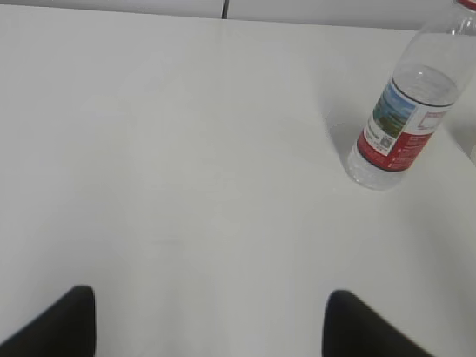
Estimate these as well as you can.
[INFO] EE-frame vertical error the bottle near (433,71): 1.8 inches up.
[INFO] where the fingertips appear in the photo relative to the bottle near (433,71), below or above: Below.
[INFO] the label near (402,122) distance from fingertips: 13.3 inches.
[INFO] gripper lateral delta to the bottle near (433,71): 7.1 inches to the right.
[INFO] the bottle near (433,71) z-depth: 13.9 inches.
